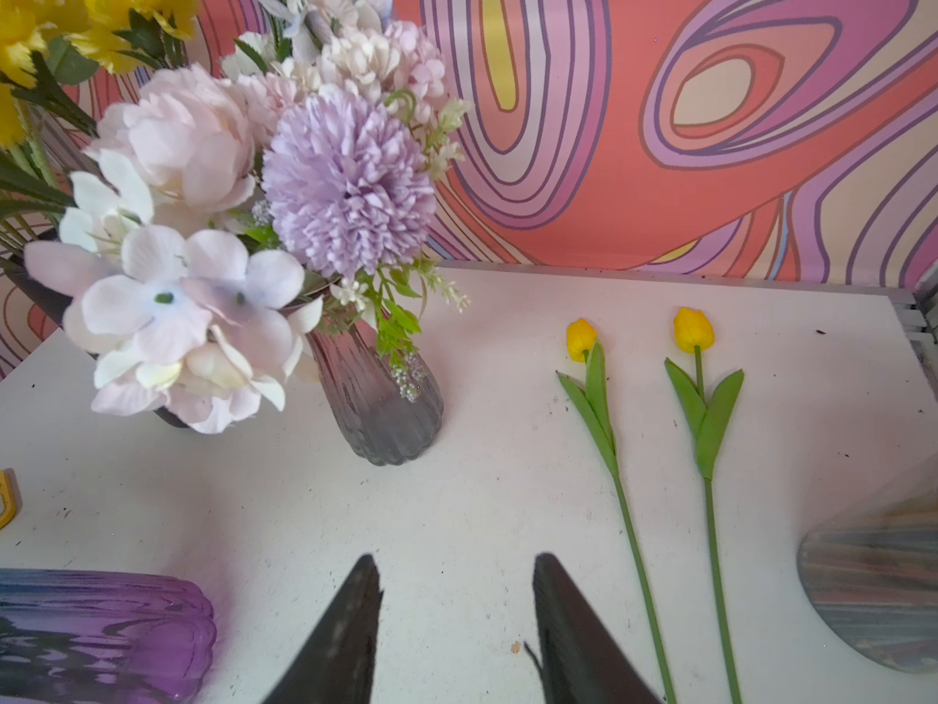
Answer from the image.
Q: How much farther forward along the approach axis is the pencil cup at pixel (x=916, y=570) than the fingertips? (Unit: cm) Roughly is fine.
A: Approx. 7 centimetres.
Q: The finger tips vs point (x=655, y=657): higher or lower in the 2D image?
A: Higher.
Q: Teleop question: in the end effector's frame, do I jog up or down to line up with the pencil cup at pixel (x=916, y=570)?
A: Down.
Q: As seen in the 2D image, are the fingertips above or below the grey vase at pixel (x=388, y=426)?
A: Below.
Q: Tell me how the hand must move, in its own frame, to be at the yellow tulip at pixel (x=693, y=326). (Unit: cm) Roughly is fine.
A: Right 24 centimetres, down 7 centimetres, forward 31 centimetres.
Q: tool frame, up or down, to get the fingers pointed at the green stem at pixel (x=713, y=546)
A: Down.
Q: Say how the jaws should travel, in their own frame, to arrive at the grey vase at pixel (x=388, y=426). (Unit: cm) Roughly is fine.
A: Left 6 centimetres, down 13 centimetres, forward 22 centimetres.
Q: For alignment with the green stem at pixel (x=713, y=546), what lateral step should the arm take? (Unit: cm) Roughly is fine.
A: Right 20 centimetres.
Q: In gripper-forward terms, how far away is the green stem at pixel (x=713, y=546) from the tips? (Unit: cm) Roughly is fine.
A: Approx. 15 centimetres.
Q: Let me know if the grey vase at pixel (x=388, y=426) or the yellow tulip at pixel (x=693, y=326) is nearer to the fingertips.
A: The grey vase.
